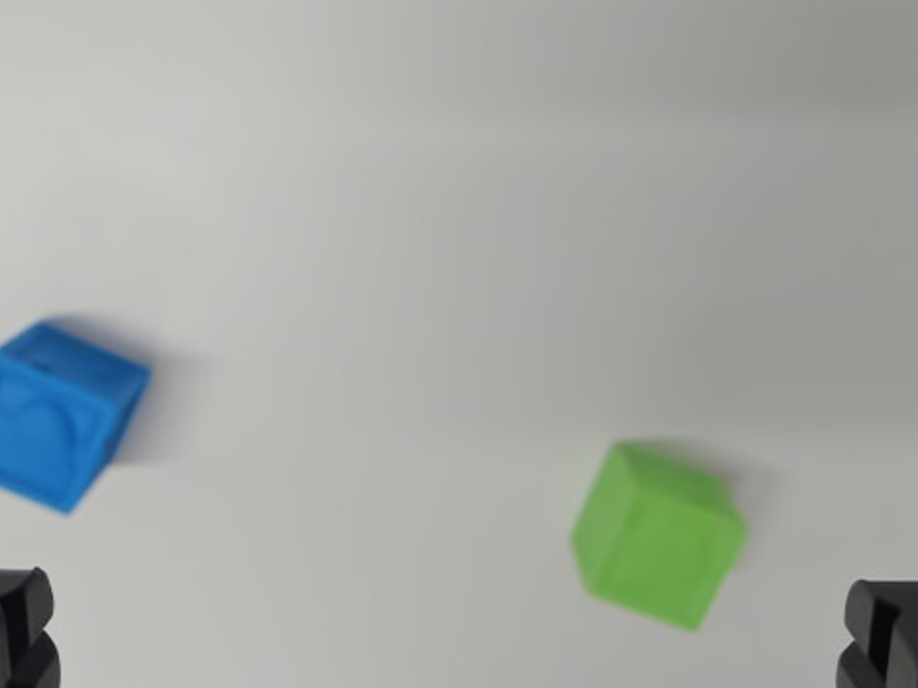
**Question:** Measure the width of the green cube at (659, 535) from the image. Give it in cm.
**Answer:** 7.3 cm

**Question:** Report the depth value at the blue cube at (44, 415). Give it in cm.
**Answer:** 39.8 cm

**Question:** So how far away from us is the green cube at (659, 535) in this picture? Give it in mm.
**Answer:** 429 mm

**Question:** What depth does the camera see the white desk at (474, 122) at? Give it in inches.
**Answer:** 16.9 in

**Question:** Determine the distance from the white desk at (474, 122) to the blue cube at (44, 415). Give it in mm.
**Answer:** 214 mm

